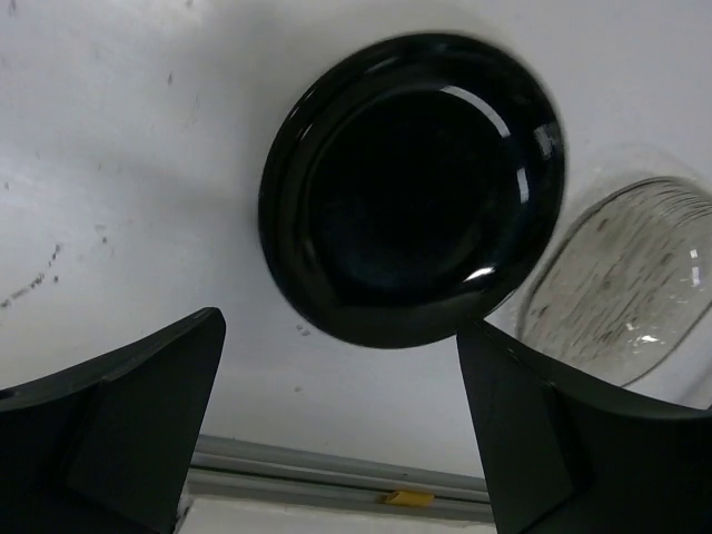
| the point at (56, 40) or the point at (429, 277) in front | the point at (56, 40) |
| the point at (572, 75) camera depth | 208 mm |
| farther target (the point at (300, 486), the point at (474, 28)) | the point at (300, 486) |
| the point at (344, 358) depth from viewpoint | 250 mm |
| camera range to the point at (438, 243) | 220 mm |
